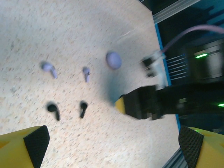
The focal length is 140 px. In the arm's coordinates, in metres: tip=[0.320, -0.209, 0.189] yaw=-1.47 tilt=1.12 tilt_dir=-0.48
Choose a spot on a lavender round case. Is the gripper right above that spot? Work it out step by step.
Lavender round case: at (113, 60)
Spot straight below the gripper: (27, 135)
Offset right in the picture ≈ 0.163 m
Offset up in the picture ≈ 0.194 m
Picture right, in the arm's axes = (cos(yaw), sin(yaw)) = (cos(-1.47), sin(-1.47)) = (0.101, -0.995)
Picture up, in the arm's axes = (-sin(yaw), cos(yaw)) = (0.995, 0.101)
Move = offset right × picture right + offset up × picture up = 0.163 × (0.101, -0.995) + 0.194 × (0.995, 0.101) = (0.209, -0.143) m
Goal = tip + move = (0.320, -0.209) + (0.209, -0.143) = (0.529, -0.352) m
Distance to move = √(0.209² + (-0.143)²) = 0.253 m
Lined up (within 0.02 m)? 0.253 ≥ 0.02, so no
